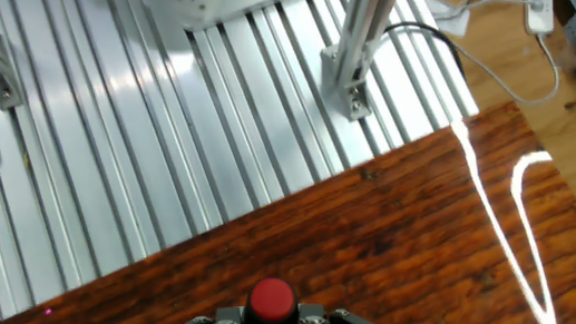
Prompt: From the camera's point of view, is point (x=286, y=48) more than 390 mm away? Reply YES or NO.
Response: YES

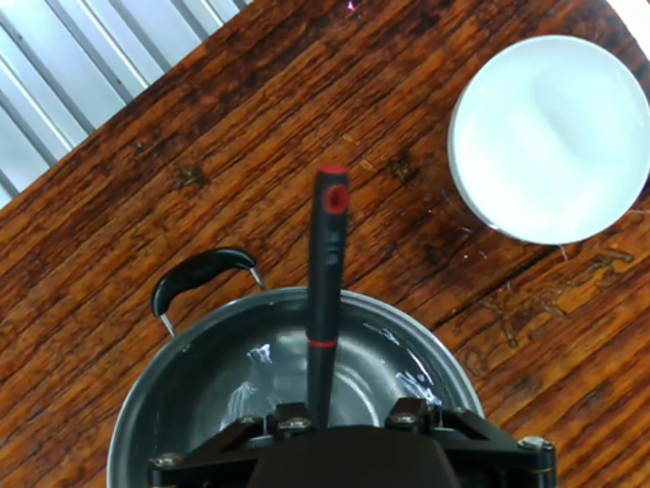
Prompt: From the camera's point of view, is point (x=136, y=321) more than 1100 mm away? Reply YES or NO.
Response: NO

